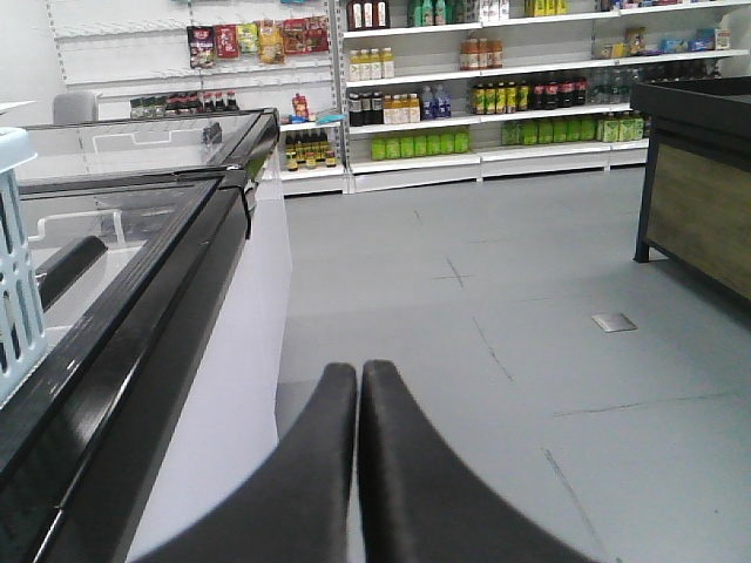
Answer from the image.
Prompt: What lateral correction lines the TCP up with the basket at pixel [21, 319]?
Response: left by 21.4 cm

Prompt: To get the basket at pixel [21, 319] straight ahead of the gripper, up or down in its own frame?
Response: down

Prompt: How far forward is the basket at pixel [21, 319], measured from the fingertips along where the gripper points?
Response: 23.7 cm

